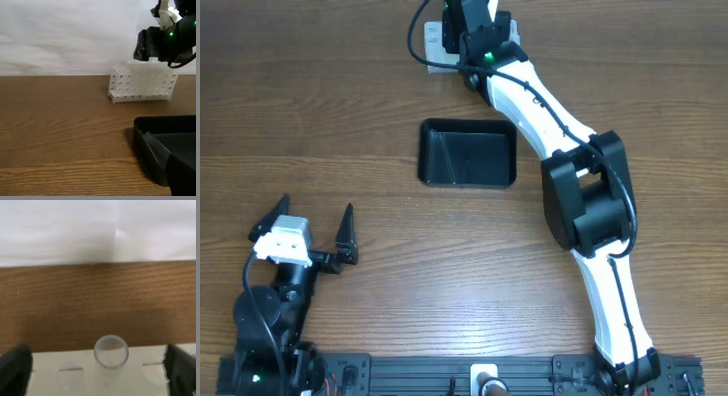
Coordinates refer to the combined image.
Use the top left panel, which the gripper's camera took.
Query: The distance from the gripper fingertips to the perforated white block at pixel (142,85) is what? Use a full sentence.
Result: Measured at the fingertips, my distance to the perforated white block at pixel (142,85) is 426 mm.
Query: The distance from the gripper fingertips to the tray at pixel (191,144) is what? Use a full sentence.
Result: Measured at the fingertips, my distance to the tray at pixel (191,144) is 353 mm.
